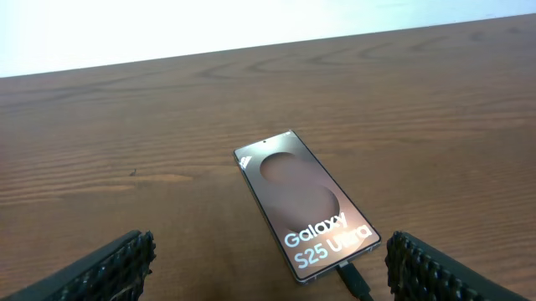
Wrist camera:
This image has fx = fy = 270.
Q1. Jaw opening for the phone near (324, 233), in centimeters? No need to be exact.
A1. 8 centimeters

